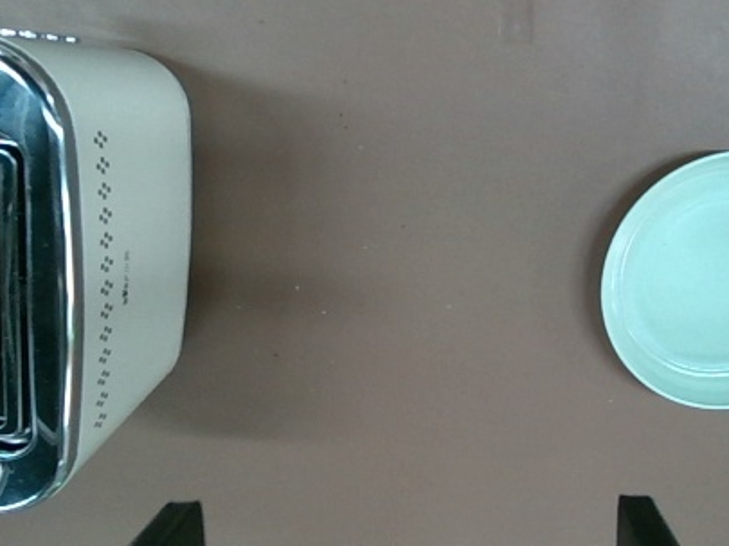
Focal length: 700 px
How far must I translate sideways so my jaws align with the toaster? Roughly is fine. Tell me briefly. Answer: Maybe 18 centimetres to the left.
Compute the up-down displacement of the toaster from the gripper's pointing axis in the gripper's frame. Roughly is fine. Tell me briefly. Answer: It's 10 centimetres up.
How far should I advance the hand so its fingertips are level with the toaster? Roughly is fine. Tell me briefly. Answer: That'd be 16 centimetres.
